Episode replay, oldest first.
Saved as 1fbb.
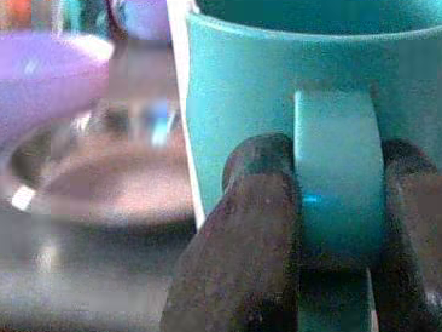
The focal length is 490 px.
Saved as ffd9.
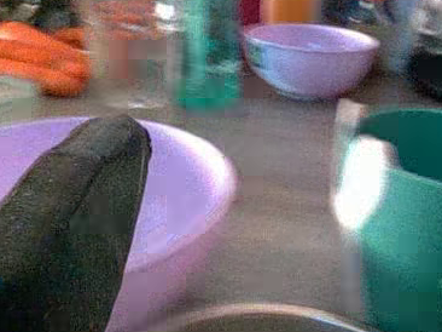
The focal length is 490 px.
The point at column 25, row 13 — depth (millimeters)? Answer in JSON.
{"value_mm": 622}
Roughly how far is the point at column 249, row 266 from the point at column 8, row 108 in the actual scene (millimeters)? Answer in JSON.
{"value_mm": 224}
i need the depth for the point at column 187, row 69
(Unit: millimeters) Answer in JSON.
{"value_mm": 436}
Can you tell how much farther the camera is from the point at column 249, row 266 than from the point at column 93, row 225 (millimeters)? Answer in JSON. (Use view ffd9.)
{"value_mm": 185}
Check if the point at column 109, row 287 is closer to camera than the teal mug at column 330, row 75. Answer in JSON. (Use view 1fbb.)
{"value": false}
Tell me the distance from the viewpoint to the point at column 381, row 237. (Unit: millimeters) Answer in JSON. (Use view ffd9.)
{"value_mm": 183}
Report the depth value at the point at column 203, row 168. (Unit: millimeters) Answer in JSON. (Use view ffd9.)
{"value_mm": 244}
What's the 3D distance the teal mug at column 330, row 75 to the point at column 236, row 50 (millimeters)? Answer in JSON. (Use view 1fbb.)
{"value_mm": 19}
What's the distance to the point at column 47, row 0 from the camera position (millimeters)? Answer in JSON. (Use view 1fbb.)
{"value_mm": 616}
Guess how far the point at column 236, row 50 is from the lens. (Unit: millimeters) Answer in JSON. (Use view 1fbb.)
{"value_mm": 94}
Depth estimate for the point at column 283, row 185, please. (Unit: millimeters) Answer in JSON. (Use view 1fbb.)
{"value_mm": 73}
